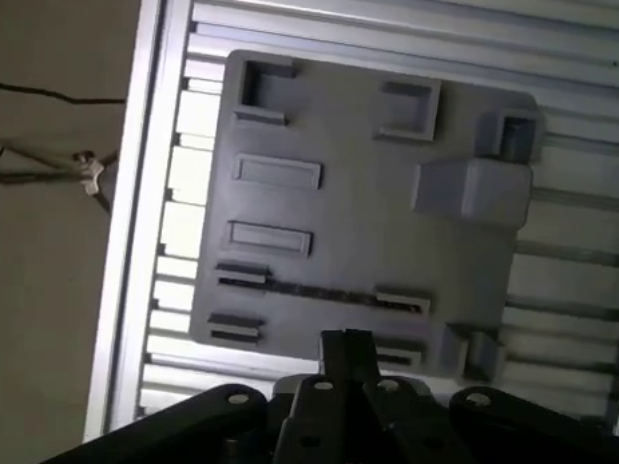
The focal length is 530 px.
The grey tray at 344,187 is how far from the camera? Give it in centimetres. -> Depth: 36.4 centimetres.
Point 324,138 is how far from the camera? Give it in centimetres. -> Depth: 36.1 centimetres.
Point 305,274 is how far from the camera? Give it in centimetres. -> Depth: 37.0 centimetres.
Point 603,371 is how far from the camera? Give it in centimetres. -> Depth: 39.1 centimetres.
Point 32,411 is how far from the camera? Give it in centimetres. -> Depth: 117.8 centimetres.
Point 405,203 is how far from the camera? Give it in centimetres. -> Depth: 36.6 centimetres.
